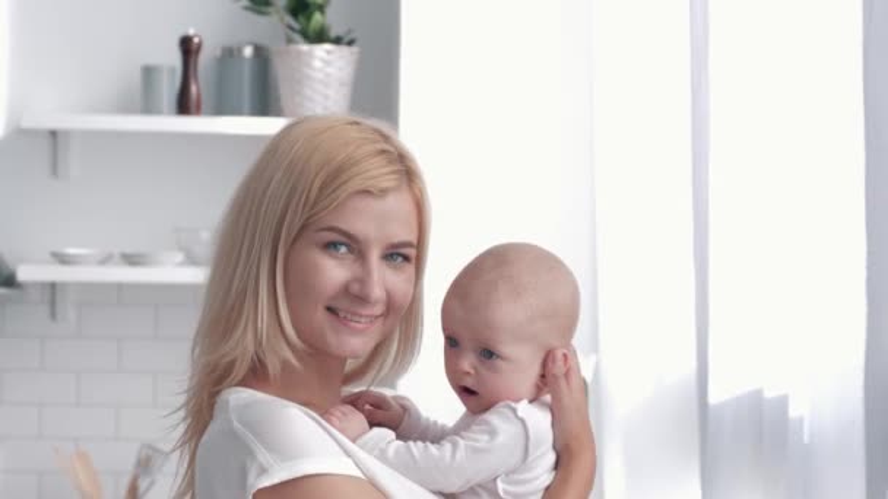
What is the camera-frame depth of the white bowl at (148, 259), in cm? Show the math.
Edges: (120, 258), (185, 258)
Physical size across the line of sight ≈ 19.4 cm
Size in the image = 185 − 120 = 65 px
Focal length ≈ 1490 px
Distance from the camera = focal length × physical size / size in the image = 1490 × 19.4 / 65 = 444.7 cm
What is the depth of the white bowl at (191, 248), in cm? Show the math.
Edges: (194, 227), (194, 264)
Physical size across the line of sight ≈ 11.2 cm
Size in the image = 264 − 227 = 37 px
Distance from the camera = focal length × physical size / size in the image = 1490 × 11.2 / 37 = 451.0 cm
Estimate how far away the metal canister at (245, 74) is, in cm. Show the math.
Edges: (242, 43), (242, 115)
Physical size across the line of sight ≈ 22.4 cm
Size in the image = 115 − 43 = 72 px
Distance from the camera = focal length × physical size / size in the image = 1490 × 22.4 / 72 = 463.6 cm
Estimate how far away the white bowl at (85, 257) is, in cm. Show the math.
Edges: (49, 255), (112, 255)
Physical size across the line of sight ≈ 18.7 cm
Size in the image = 112 − 49 = 63 px
Distance from the camera = focal length × physical size / size in the image = 1490 × 18.7 / 63 = 442.3 cm
